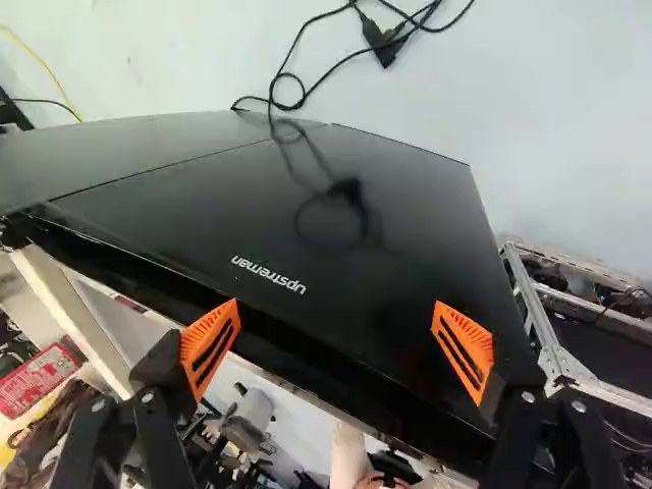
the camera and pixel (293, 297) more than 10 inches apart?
no

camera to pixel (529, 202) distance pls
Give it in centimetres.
It's 74.4 centimetres away.

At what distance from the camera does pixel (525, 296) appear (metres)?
I'd say 0.543 metres.

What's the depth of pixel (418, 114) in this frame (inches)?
Pixel (418, 114) sits about 29.0 inches away.

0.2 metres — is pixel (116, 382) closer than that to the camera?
no

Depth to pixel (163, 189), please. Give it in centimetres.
Depth: 27.3 centimetres.

